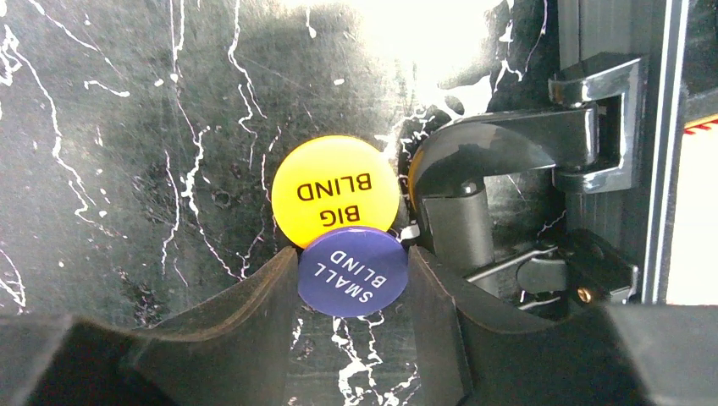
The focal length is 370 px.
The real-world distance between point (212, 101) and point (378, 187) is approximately 6.6 centimetres.
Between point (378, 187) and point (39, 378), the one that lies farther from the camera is point (378, 187).
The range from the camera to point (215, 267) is 15.1 centimetres.
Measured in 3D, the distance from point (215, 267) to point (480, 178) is 10.9 centimetres.
